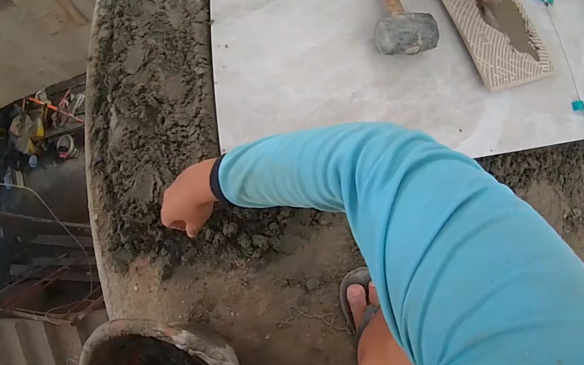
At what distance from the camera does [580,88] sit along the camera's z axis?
1.785ft

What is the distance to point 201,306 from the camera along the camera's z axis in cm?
57.2

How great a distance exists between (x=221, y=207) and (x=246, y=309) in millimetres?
189

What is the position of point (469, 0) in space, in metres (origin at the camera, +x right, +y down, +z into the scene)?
(0.356, -0.375, 0.533)

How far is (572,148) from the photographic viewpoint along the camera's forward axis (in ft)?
1.860

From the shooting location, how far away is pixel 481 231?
167 mm

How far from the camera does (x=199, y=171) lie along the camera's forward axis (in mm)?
397

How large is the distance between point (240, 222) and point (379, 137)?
0.357 metres

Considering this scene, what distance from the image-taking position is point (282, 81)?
543 mm

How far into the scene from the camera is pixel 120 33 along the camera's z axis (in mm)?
551

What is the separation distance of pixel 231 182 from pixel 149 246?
315 millimetres

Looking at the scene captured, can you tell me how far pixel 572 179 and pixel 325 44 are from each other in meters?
0.650

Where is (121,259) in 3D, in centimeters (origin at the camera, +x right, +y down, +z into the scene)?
(-33.3, 14.9, 57.4)

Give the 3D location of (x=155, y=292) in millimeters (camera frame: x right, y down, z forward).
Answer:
(-263, 208, 572)

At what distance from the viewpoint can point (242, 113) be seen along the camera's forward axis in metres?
0.538

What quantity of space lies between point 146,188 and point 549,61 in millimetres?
863

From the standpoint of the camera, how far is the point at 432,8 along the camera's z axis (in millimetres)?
542

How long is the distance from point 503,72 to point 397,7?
0.796 ft
